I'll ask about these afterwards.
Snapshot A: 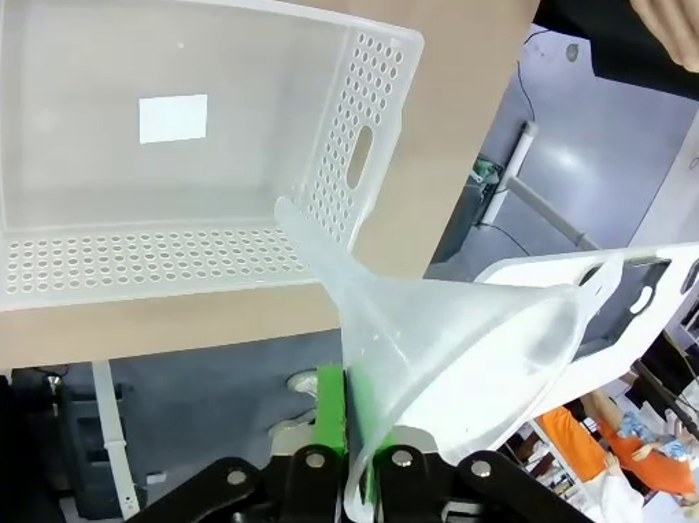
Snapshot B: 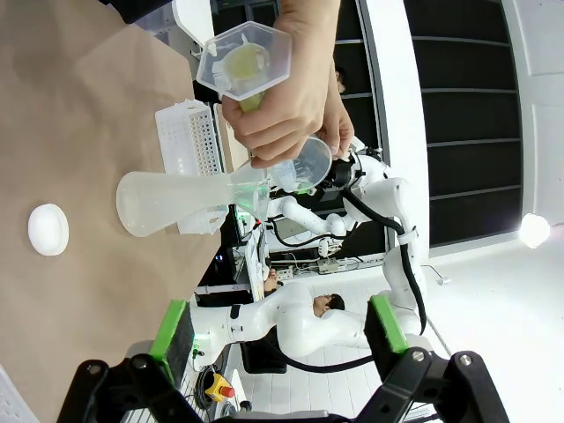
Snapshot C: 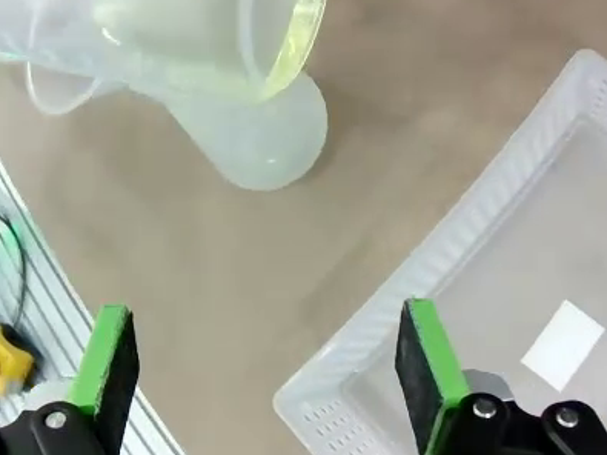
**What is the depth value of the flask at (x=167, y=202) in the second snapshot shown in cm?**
About 42.7 cm

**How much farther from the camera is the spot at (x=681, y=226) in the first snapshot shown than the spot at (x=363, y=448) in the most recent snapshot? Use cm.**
306.4 cm

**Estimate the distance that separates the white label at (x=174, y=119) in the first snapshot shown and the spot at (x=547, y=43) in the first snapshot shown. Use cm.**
About 177.2 cm

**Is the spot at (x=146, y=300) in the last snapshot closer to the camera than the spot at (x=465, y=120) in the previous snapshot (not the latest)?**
Yes

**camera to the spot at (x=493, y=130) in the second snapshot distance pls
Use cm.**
About 425.1 cm

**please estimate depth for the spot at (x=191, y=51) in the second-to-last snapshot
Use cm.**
About 348.1 cm

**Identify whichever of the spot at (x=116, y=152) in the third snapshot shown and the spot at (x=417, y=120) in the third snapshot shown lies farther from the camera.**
The spot at (x=116, y=152) in the third snapshot shown

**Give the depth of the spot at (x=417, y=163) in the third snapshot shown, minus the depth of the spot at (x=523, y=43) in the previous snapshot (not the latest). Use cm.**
-314.0 cm

